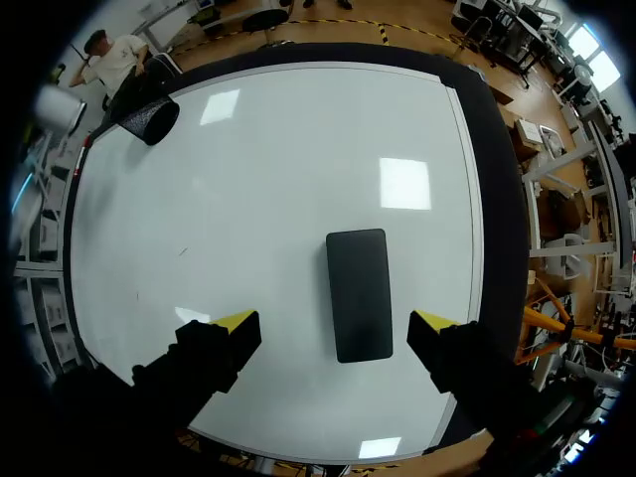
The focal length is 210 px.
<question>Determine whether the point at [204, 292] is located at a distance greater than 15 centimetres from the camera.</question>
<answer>Yep</answer>
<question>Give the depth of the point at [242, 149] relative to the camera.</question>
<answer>Around 20.9 centimetres</answer>
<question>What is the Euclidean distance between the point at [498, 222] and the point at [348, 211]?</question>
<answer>Around 18.9 centimetres</answer>
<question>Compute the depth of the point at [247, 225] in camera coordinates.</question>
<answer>Around 20.1 centimetres</answer>
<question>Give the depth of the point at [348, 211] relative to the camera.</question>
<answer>Around 20.0 centimetres</answer>
